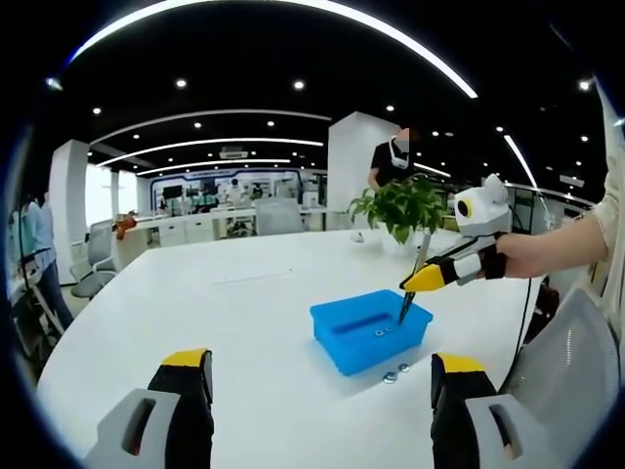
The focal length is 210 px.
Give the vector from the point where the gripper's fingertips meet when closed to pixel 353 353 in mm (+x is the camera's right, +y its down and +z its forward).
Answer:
(32, 61, 113)

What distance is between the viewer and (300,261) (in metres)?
0.71

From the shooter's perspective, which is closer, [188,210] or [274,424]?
[274,424]

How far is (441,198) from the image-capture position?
2.348 ft

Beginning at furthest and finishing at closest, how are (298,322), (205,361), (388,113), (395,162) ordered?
(388,113) > (395,162) > (298,322) > (205,361)

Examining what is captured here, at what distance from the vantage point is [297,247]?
0.89 m

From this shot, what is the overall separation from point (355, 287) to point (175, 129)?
4.71m

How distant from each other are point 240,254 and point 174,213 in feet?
15.25

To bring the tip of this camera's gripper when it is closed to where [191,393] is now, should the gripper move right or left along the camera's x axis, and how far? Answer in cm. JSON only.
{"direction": "left", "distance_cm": 5.4}

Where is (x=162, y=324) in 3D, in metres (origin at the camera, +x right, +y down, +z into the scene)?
(-0.321, 0.140, 0.300)

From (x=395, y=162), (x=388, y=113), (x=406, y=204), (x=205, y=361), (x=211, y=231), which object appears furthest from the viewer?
(x=388, y=113)

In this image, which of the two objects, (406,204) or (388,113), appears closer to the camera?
(406,204)

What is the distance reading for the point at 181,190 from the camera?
3844 millimetres

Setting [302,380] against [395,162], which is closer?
[302,380]

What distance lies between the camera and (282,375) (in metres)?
0.24

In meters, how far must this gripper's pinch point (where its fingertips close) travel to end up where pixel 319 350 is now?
0.20

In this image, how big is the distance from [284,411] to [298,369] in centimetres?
7.3

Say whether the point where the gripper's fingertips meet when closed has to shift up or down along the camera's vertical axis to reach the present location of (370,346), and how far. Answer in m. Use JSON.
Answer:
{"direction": "down", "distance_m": 0.057}

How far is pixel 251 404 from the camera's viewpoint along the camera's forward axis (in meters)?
0.19

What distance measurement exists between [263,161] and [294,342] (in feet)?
17.46

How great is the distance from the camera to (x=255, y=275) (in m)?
0.58

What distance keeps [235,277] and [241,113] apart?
3.88 metres

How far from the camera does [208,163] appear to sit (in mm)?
4435

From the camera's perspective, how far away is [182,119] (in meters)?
2.57

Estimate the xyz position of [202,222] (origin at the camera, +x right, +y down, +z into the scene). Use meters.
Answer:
(-1.494, -0.396, 2.209)

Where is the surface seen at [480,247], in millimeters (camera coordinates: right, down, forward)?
(186, -8, 193)

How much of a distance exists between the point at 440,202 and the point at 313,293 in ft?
2.00
